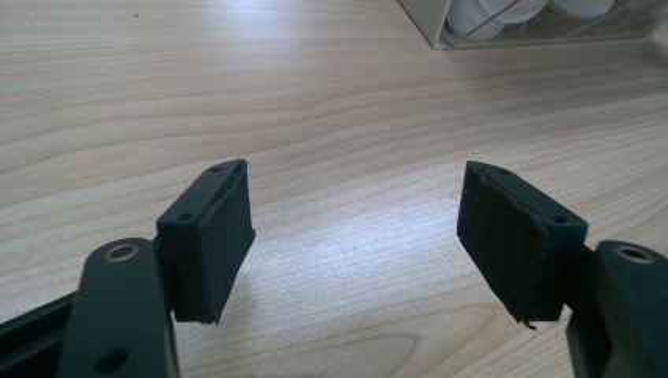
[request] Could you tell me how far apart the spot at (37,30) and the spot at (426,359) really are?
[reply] 24.0 centimetres
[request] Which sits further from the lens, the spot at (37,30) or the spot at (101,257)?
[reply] the spot at (37,30)
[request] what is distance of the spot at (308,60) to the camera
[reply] 20.4 centimetres
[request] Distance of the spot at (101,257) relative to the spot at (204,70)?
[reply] 13.9 centimetres
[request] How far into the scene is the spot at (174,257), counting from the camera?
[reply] 7.3 centimetres
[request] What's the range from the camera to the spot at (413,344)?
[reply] 12.8 centimetres
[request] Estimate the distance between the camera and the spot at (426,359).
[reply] 12.6 centimetres
